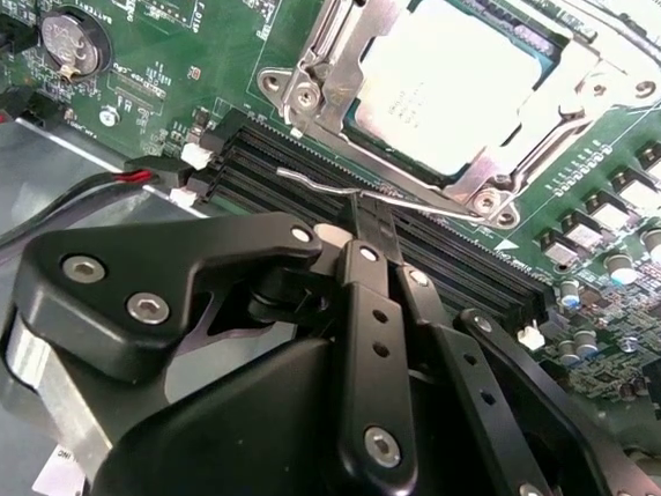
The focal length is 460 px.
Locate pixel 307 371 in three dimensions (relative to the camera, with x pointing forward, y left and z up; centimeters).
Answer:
(8.0, 0.4, -2.2)

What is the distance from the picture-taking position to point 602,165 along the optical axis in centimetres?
14.4

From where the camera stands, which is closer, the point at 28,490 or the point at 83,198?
the point at 28,490

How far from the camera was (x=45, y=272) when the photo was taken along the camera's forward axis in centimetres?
6.8

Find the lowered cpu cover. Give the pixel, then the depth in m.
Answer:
(328, 64), 0.137 m

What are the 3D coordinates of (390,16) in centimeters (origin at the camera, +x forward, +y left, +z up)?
(12.3, -1.6, 6.2)

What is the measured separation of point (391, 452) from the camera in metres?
0.064

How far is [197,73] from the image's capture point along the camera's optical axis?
0.155 metres

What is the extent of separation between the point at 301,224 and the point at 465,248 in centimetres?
8.1

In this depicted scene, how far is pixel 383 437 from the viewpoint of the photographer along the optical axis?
0.216 ft

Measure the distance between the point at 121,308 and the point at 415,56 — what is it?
102mm

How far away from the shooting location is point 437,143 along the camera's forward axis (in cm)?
14.3

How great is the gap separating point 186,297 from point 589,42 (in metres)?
0.120

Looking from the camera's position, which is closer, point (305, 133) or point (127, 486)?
point (127, 486)

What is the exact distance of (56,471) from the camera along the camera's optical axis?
116 millimetres

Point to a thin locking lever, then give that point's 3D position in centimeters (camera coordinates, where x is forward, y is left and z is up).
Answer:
[316, 185], at (16.9, 0.5, 2.3)

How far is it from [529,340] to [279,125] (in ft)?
0.407

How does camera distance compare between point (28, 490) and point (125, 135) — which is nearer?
point (28, 490)

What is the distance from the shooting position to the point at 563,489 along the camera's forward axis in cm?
8.7
